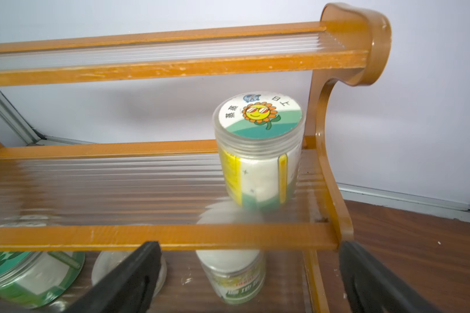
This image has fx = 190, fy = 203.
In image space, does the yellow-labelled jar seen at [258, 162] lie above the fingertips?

yes

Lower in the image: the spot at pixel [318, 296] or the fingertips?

the spot at pixel [318, 296]

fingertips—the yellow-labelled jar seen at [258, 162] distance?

roughly 0.072 m

